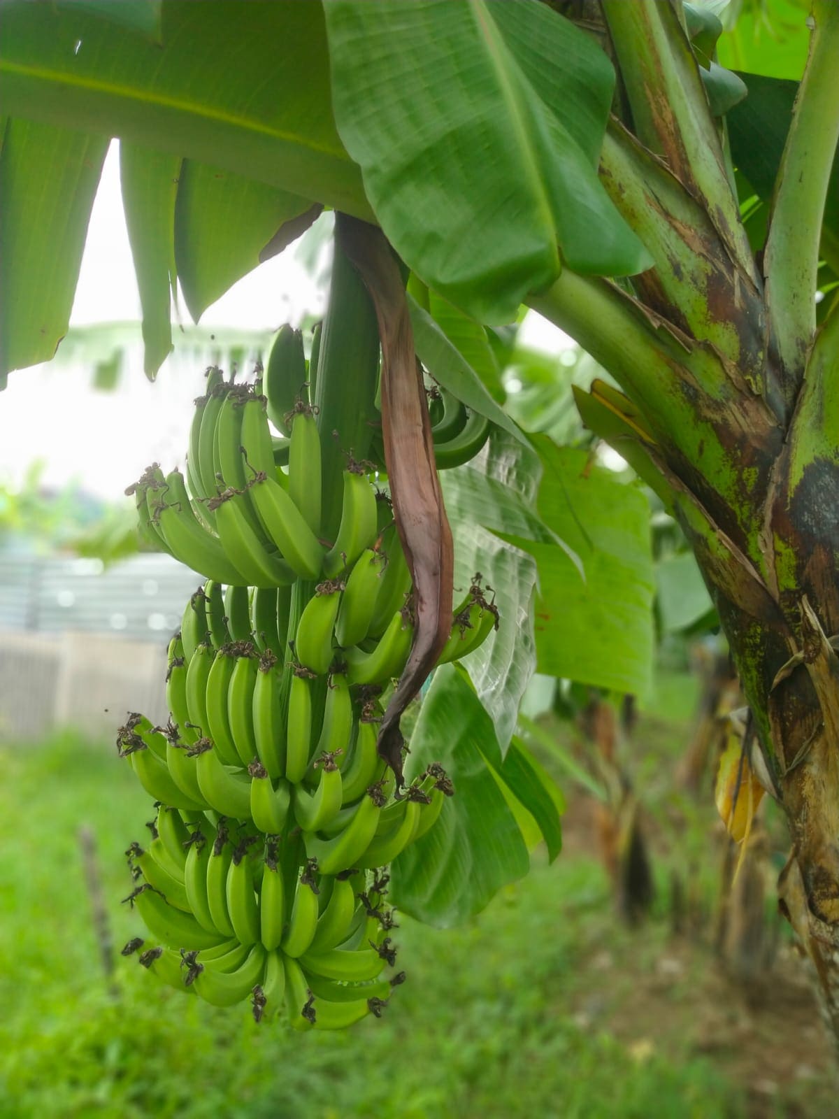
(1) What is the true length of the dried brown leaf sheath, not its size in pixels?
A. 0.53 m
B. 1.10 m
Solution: A.
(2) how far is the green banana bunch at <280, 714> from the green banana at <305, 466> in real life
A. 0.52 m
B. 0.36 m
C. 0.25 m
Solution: C.
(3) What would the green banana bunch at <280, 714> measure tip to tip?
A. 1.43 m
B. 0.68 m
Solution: B.
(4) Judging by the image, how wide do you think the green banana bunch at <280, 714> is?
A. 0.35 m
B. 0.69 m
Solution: A.
